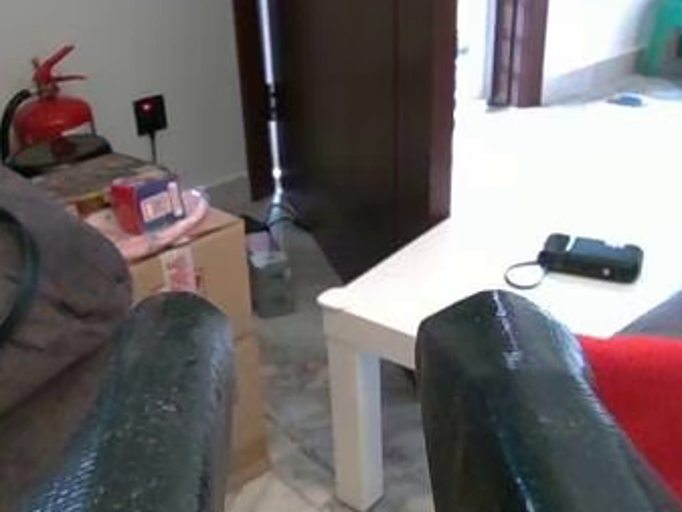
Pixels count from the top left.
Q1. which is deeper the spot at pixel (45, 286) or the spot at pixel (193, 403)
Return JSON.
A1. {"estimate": "spot at pixel (45, 286)"}

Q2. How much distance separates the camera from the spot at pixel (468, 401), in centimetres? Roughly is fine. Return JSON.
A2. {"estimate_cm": 8}

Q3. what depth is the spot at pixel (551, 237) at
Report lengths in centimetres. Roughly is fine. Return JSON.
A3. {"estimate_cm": 115}

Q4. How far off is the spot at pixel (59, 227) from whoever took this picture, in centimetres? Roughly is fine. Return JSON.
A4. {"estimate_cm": 77}

